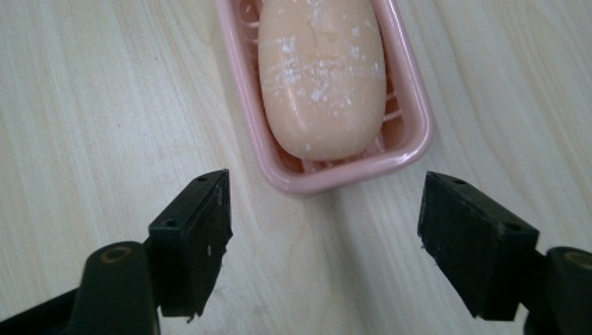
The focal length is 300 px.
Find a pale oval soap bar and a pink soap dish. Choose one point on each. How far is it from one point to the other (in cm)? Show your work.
Pale oval soap bar: pixel (321, 56), depth ≈ 13.1 cm
Pink soap dish: pixel (296, 176), depth ≈ 14.0 cm
Offset in the image plane ≈ 5.3 cm
Depth offset = 14.0 - 13.1 = 0.9 cm
Straight-line distance = √(offset in the image plane² + depth offset²) = √(5.3² + 0.9²) = 5.4 cm
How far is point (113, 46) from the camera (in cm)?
18.3
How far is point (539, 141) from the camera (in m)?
0.17
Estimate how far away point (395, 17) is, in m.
0.14
